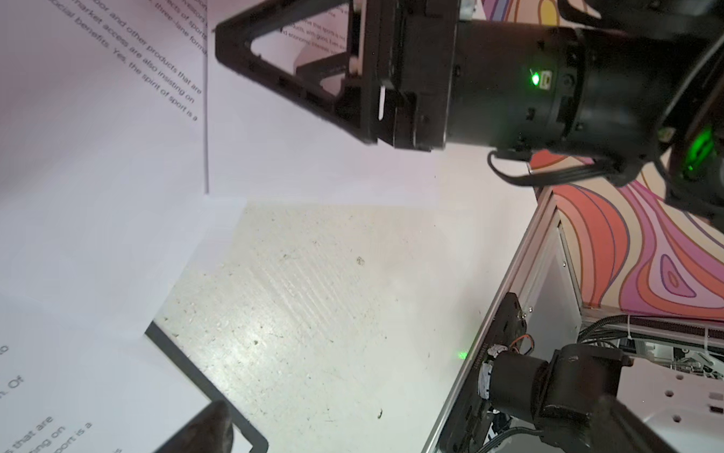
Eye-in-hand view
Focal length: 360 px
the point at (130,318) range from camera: 189 millimetres.
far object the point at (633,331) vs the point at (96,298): The point at (633,331).
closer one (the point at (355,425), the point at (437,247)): The point at (355,425).
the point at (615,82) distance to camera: 147 millimetres.
